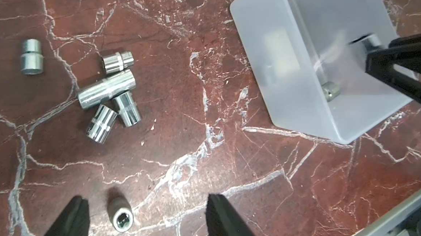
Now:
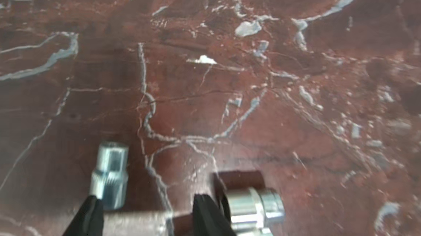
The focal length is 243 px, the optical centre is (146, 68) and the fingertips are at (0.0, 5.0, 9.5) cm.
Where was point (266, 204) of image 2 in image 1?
[124, 56]
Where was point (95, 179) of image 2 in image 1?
[23, 58]
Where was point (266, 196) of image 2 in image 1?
[124, 54]
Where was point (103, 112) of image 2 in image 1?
[22, 29]
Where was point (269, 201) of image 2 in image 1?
[125, 55]
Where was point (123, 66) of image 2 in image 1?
[30, 2]
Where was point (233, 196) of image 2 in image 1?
[106, 57]
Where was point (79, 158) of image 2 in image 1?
[11, 58]
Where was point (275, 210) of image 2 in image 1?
[128, 58]
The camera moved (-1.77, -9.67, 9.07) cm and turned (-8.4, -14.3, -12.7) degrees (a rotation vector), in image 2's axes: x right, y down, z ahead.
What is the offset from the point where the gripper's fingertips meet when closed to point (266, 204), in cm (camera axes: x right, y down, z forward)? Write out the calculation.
Same point in image 1: (124, 56)
Lens distortion: small
With the camera's turn undone = (124, 56) rotated by (8.4, 14.3, 12.7) degrees = (192, 22)
Disparity in y = 22 - 204 = -182 px
Pixels from centre = 22 - 68 = -46 px
Depth = (focal length · move down - pixels from centre · move ahead) / disparity = (243 · (-9.67) - (-46) · 9.07) / (-182) = (-2349.81 - (-417.22)) / (-182) = -1932.59 / (-182) = 10.6 cm
Right of the camera ≈ 5.3 cm
Down from the camera ≈ 5.6 cm
Offset = (right, down, depth) - fingertips = (5.3, 5.6, 10.6) - (0.0, 5.0, 9.5) = (5.3, 0.6, 1.1) cm
If I closed now, would that point be between the fingertips? no
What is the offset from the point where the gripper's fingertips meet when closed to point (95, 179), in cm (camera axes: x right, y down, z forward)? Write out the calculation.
Same point in image 1: (23, 58)
Lens distortion: small
With the camera's turn undone = (23, 58) rotated by (8.4, 14.3, 12.7) degrees = (98, 5)
Disparity in y = 5 - 179 = -174 px
Pixels from centre = 5 - 68 = -63 px
Depth = (focal length · move down - pixels from centre · move ahead) / disparity = (243 · (-9.67) - (-63) · 9.07) / (-174) = (-2349.81 - (-571.41)) / (-174) = -1778.4 / (-174) = 10.2 cm
Right of the camera ≈ -2.1 cm
Down from the camera ≈ 4.4 cm
Offset = (right, down, depth) - fingertips = (-2.1, 4.4, 10.2) - (0.0, 5.0, 9.5) = (-2.1, -0.6, 0.7) cm
If I closed now, would that point be between the fingertips? maybe
